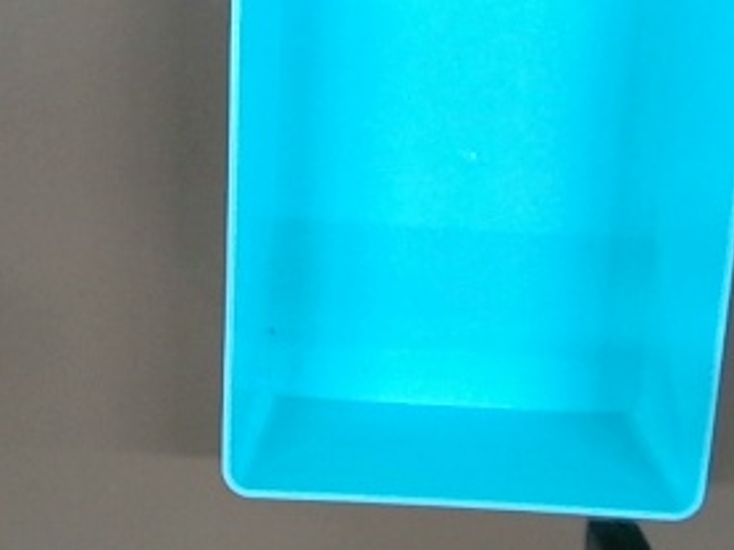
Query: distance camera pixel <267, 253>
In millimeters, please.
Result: Roughly 564 millimeters.
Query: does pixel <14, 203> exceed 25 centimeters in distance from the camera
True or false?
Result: True.
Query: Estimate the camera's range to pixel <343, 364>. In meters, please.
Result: Roughly 0.595 meters.
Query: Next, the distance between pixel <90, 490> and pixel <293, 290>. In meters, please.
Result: Roughly 0.173 meters.
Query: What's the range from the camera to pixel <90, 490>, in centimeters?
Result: Roughly 61.7 centimeters.
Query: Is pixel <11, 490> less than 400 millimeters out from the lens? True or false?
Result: False.
